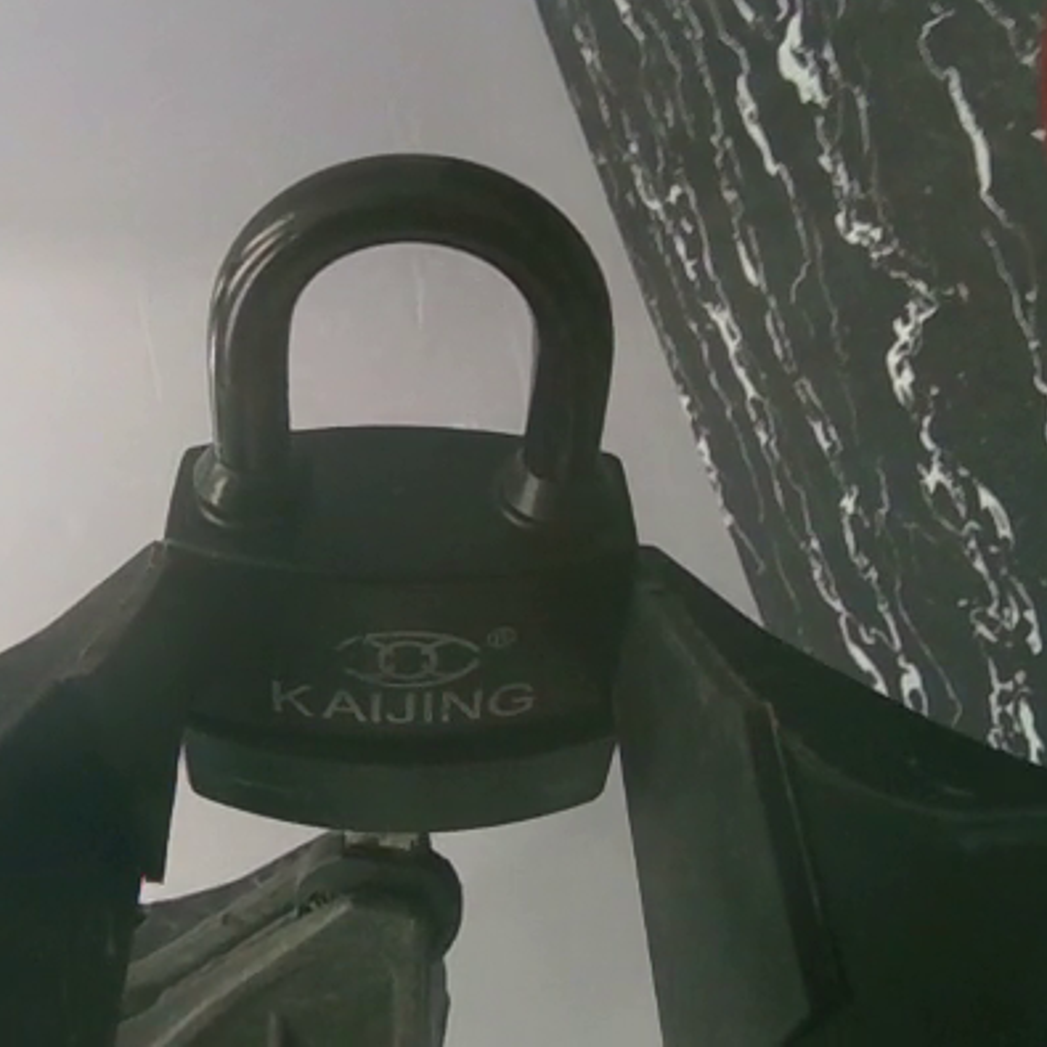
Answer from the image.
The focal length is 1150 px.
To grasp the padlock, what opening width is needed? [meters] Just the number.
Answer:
0.054
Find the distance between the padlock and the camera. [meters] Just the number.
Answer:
0.131
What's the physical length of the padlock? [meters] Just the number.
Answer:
0.080
